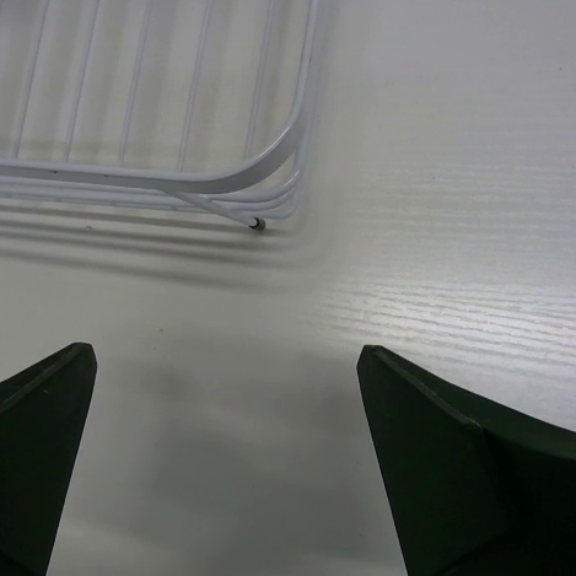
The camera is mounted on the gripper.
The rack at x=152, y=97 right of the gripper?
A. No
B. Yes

A. No

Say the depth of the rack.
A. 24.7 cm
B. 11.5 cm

A. 24.7 cm

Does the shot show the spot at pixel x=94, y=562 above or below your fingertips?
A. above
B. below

B. below

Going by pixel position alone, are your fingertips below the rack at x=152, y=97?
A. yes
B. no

A. yes

